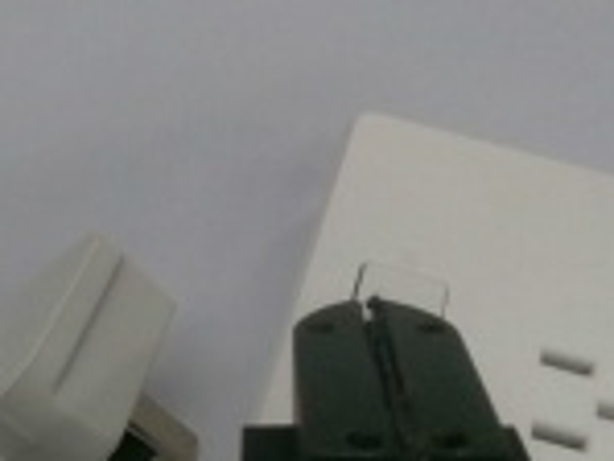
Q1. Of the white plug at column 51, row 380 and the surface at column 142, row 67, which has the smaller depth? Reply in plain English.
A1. Between the white plug at column 51, row 380 and the surface at column 142, row 67, the one closer to the camera is the white plug at column 51, row 380.

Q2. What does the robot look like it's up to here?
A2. It seems to be working at a white panel with slots, maybe pressing a switch or plugging something in.

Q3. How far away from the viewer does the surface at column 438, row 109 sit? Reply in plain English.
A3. The surface at column 438, row 109 has a depth from the camera of 201 mm.

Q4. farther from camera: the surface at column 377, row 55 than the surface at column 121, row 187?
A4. yes

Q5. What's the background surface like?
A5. Plain, pale grey-lavender surface

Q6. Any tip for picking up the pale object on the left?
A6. Grip it by its sides

